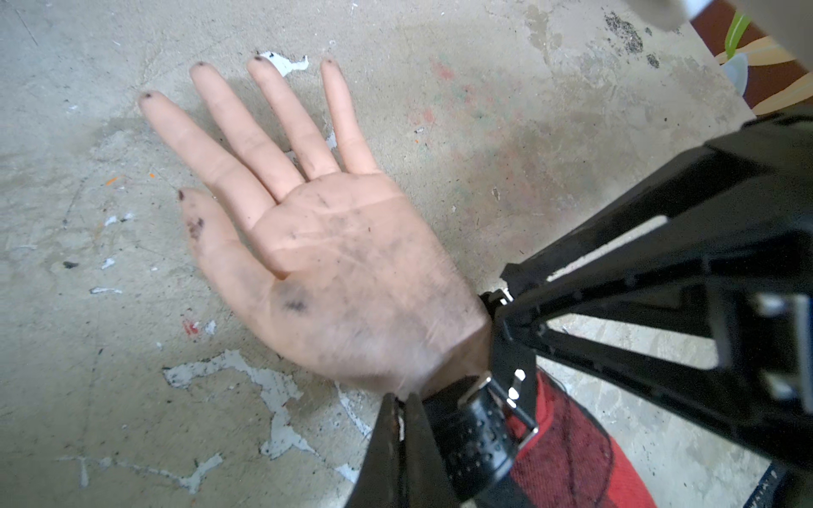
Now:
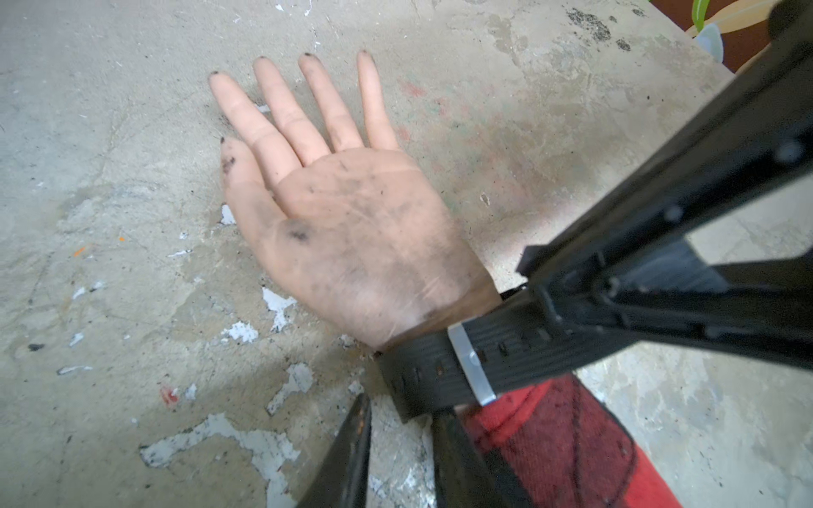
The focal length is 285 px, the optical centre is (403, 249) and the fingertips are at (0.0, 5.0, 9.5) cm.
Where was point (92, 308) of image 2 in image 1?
[122, 237]
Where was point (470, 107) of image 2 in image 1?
[495, 99]
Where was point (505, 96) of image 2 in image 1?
[530, 94]
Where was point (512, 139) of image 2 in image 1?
[530, 139]
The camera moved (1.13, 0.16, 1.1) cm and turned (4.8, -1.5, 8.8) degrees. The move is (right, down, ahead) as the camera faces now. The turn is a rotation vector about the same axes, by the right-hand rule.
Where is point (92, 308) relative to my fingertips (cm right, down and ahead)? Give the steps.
Same point in image 1: (122, 237)
Lens distortion: small
With the camera's turn undone = (122, 237) rotated by (-4.8, 1.5, -8.8) degrees = (138, 303)
Shift in x = 138 - 92 = 46 px
Pixels from centre = 138 - 403 = -265 px
Depth = (focal length · move right - pixels from centre · move ahead) / shift = (285 · 1.13 - (-265) · 1.1) / 46 = (322.05 - (-291.5)) / 46 = 613.55 / 46 = 13.3 cm
Right of the camera ≈ -14.6 cm
Down from the camera ≈ 2.6 cm
From the fingertips = (right, down, depth) - fingertips = (-14.6, 2.6, 13.3) - (0.0, 5.0, 9.5) = (-14.6, -2.4, 3.8) cm
Is that point where the fingertips would close? no
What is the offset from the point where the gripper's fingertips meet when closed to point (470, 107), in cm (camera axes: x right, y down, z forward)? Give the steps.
Same point in image 1: (495, 99)
Lens distortion: small
With the camera's turn undone = (495, 99) rotated by (-4.8, 1.5, -8.8) degrees = (478, 115)
Shift in x = 478 - 470 = 8 px, too small to triangulate
Estimated depth ≈ 23.6 cm
Right of the camera ≈ 5.5 cm
Down from the camera ≈ -11.0 cm
From the fingertips = (right, down, depth) - fingertips = (5.5, -11.0, 23.6) - (0.0, 5.0, 9.5) = (5.5, -16.0, 14.1) cm
Is that point where the fingertips would close? no
